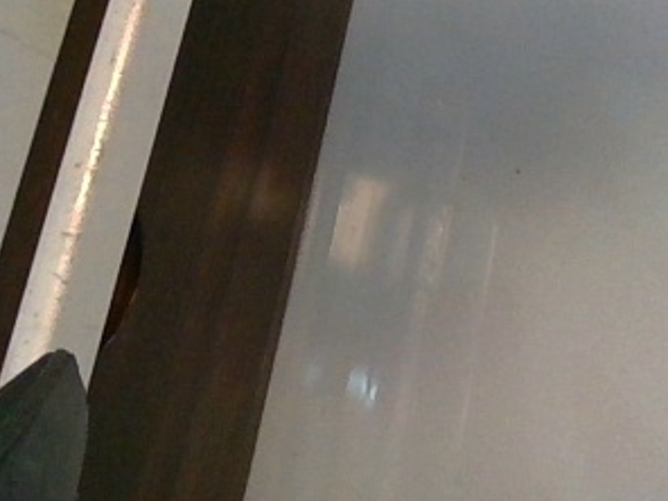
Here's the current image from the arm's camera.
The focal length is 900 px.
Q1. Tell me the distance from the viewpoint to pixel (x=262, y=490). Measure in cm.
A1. 29.6

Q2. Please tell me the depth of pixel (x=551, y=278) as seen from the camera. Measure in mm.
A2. 280

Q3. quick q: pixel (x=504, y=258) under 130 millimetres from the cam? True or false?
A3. False.

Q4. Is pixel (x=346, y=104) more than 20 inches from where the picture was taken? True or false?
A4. False.

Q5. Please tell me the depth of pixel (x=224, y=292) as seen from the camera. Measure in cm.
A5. 25.4

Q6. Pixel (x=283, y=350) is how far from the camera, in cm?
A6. 30.5

